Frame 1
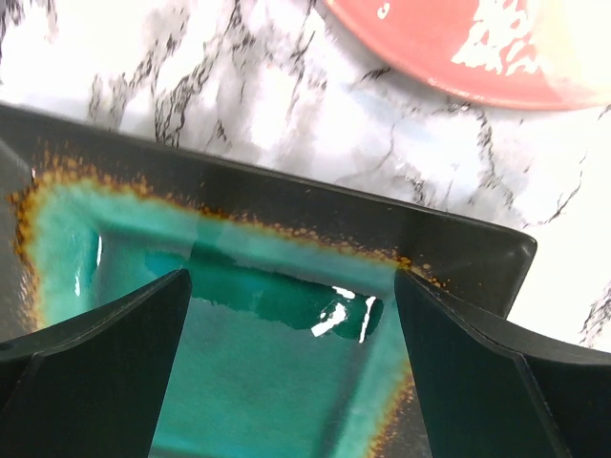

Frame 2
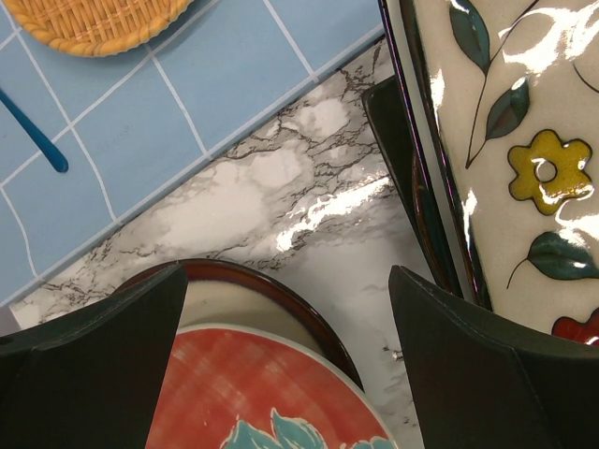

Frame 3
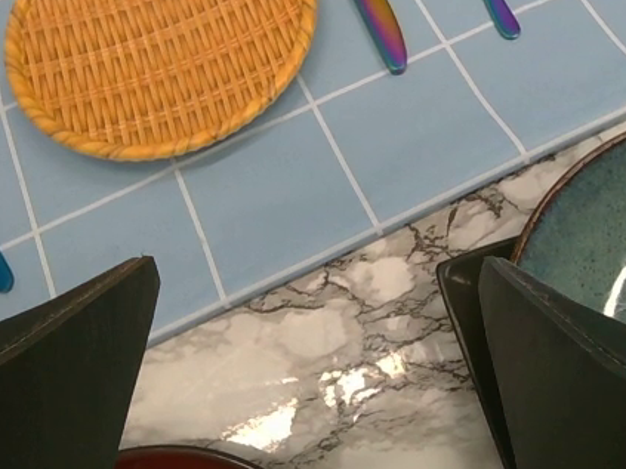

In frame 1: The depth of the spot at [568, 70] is 131mm.
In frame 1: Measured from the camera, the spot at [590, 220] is 157mm away.
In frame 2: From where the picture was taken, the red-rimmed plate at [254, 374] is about 214mm away.
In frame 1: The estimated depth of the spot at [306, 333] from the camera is 167mm.
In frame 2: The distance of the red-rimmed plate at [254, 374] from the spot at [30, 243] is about 206mm.
